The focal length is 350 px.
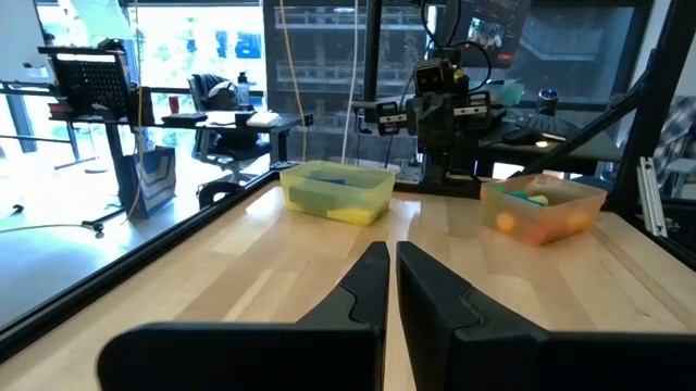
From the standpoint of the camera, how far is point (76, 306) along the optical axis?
0.354 meters

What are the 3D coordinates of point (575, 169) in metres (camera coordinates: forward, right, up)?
(0.890, 0.572, 0.074)

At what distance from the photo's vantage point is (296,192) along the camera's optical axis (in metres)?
0.615

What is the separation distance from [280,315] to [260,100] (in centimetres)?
354.3

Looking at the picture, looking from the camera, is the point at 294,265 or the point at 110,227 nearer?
the point at 294,265

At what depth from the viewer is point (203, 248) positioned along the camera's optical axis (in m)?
0.488

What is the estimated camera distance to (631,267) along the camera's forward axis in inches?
18.79

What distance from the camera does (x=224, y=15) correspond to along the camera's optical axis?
3395 mm

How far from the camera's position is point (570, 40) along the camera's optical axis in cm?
302.4

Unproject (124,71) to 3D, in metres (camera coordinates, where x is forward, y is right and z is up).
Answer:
(2.054, -1.335, 0.755)

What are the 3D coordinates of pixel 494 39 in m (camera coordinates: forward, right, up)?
(1.195, 0.490, 0.546)

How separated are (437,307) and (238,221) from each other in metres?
0.553

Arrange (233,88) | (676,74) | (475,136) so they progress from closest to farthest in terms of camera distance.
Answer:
(676,74)
(475,136)
(233,88)

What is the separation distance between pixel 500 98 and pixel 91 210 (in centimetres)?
303.8

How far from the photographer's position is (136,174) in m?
2.633

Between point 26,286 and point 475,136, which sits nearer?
point 475,136

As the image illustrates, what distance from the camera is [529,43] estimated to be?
3090 millimetres

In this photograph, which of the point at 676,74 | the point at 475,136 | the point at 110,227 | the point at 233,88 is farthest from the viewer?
the point at 233,88

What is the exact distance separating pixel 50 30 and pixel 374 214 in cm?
438.8

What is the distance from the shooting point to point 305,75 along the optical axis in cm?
343.3

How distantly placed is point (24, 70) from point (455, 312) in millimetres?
4782

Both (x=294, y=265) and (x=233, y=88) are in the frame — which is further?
(x=233, y=88)

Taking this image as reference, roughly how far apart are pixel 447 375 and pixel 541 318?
369mm
